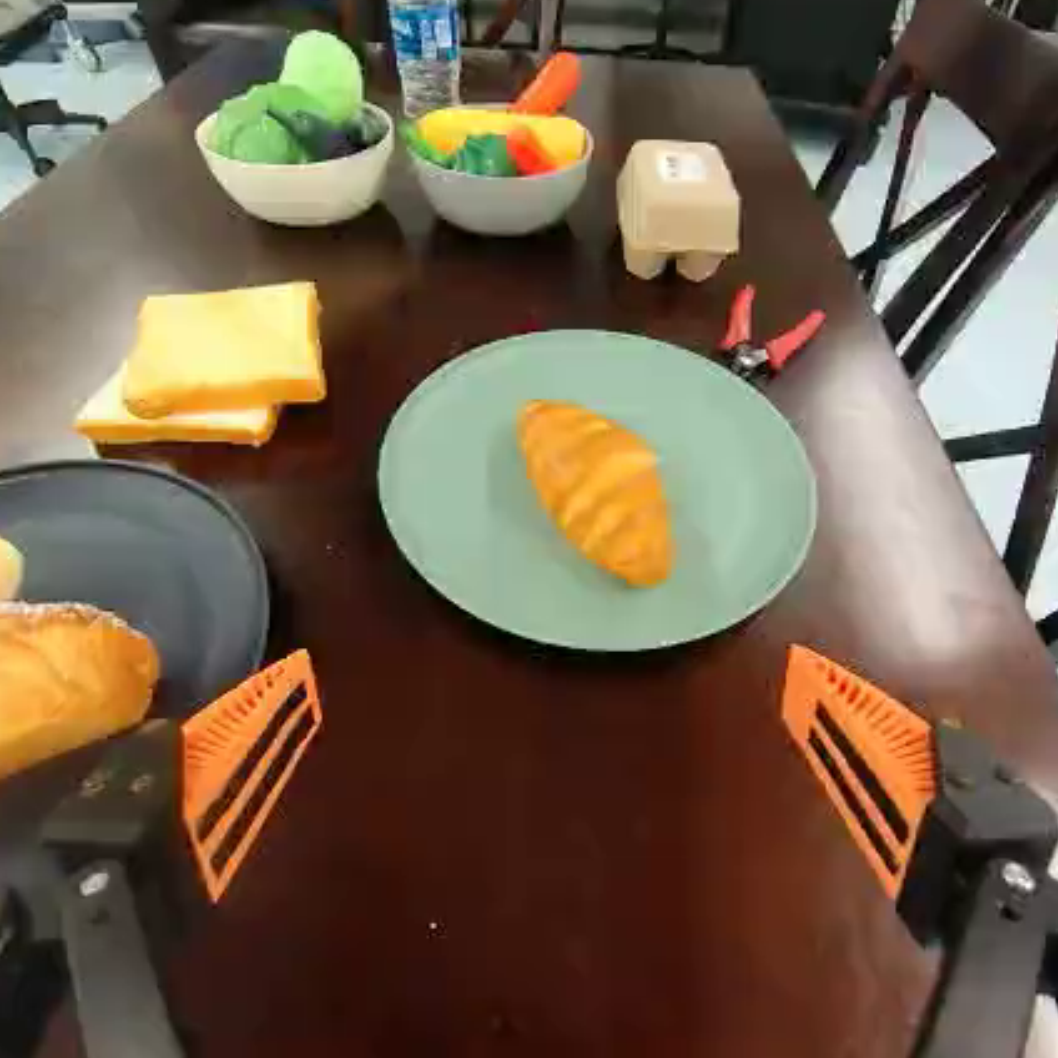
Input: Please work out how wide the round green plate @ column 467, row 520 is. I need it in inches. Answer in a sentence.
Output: That'd be about 10.0 inches.
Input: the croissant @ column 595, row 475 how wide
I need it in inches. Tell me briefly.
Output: Roughly 2.6 inches.
